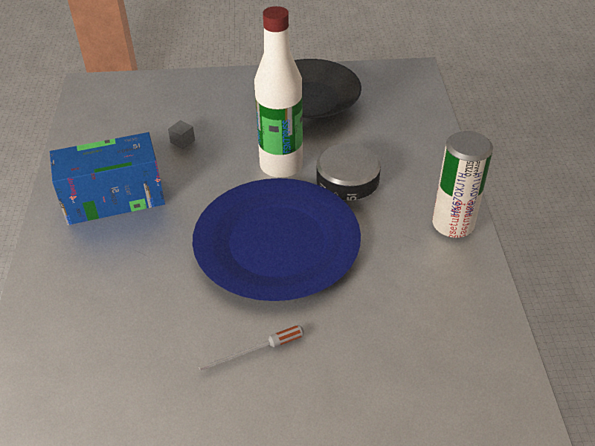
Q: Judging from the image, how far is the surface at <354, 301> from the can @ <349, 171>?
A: 190 mm.
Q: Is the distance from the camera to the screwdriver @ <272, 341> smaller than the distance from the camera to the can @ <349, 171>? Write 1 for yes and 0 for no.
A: 1
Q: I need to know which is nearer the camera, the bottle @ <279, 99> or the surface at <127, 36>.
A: The bottle @ <279, 99>.
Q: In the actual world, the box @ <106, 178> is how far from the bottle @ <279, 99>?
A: 234 mm.
